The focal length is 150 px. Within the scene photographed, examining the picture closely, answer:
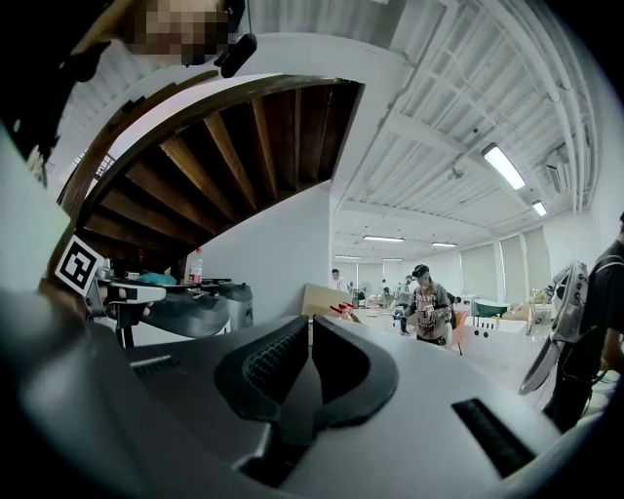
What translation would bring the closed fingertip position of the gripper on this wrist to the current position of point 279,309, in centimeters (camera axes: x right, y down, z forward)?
(-35.0, 67.3, 142.0)

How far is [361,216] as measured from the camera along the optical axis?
3128mm

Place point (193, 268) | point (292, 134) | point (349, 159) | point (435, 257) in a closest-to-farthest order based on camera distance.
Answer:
1. point (193, 268)
2. point (292, 134)
3. point (349, 159)
4. point (435, 257)

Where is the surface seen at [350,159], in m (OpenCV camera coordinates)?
(0.389, -0.847, 1.335)

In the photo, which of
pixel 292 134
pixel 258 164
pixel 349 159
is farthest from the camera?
pixel 349 159

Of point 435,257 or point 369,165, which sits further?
point 435,257

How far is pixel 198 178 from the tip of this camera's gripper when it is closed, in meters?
1.19

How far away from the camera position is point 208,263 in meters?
1.48

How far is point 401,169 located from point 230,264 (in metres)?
2.42

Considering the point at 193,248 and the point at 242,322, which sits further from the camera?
the point at 193,248

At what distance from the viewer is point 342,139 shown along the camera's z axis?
127.6 cm

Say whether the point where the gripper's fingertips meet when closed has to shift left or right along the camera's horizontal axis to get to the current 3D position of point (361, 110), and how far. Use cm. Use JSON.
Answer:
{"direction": "right", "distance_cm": 36.8}

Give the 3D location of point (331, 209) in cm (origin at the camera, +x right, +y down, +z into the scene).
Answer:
(26.1, -47.0, 195.1)

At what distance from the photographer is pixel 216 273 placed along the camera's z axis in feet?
4.84

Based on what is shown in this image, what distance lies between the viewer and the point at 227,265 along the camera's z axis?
59.51 inches

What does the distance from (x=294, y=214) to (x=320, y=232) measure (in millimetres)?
373

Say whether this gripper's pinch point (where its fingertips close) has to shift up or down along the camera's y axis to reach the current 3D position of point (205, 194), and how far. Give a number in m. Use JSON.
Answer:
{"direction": "up", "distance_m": 0.432}

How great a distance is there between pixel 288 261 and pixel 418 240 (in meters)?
4.68

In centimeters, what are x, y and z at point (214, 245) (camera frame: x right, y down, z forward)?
(-112.5, 1.6, 151.7)

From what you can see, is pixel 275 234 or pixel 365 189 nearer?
pixel 275 234

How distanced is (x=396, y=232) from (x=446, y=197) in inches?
76.05

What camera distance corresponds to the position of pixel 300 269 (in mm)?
1654

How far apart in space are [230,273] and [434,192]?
3.21 metres

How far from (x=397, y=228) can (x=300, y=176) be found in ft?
10.16

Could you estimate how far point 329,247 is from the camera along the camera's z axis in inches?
69.73

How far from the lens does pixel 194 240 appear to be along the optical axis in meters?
1.40

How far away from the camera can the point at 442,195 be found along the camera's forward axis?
6.556 feet
